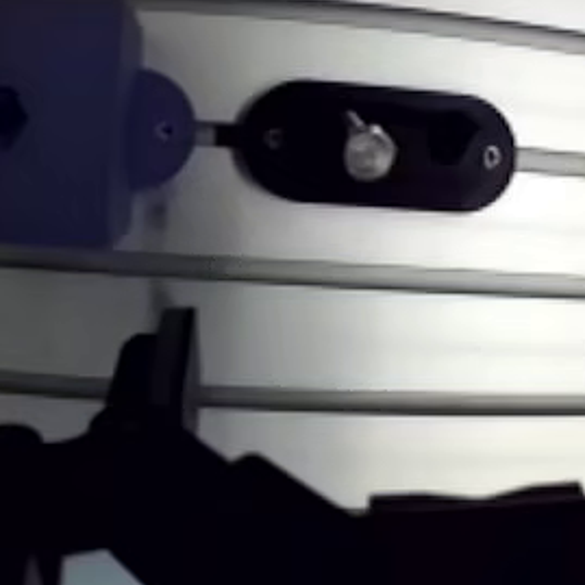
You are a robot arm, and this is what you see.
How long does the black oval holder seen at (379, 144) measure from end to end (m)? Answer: 0.107 m
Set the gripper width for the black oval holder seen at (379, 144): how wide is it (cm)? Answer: 4.5 cm
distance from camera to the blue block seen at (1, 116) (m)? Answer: 0.238 m
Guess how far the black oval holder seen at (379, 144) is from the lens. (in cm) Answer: 26.3 cm
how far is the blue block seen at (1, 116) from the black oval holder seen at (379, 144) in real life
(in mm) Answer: 118 mm
